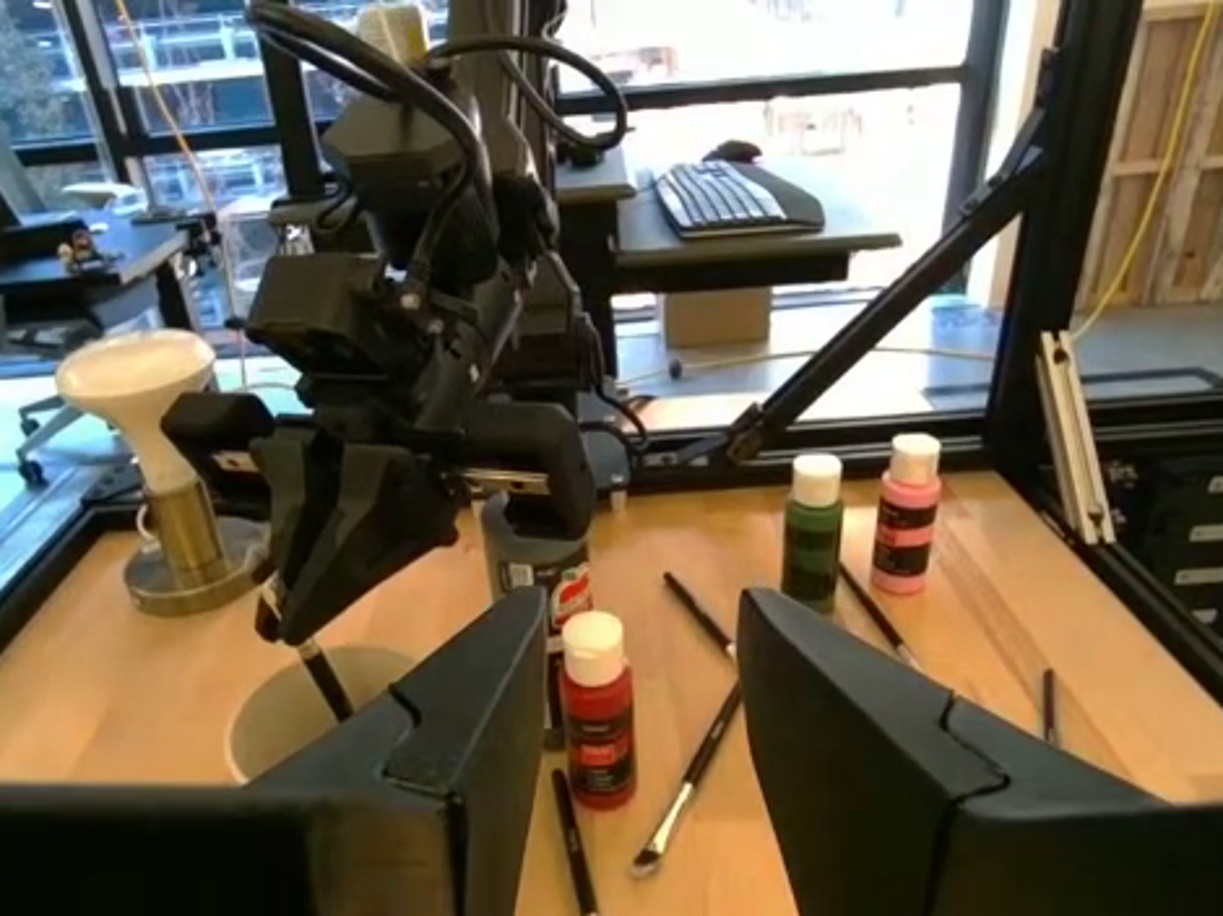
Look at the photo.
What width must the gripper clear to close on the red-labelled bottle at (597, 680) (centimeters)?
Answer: 2.9 cm
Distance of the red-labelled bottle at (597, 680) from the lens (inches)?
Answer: 14.5 in
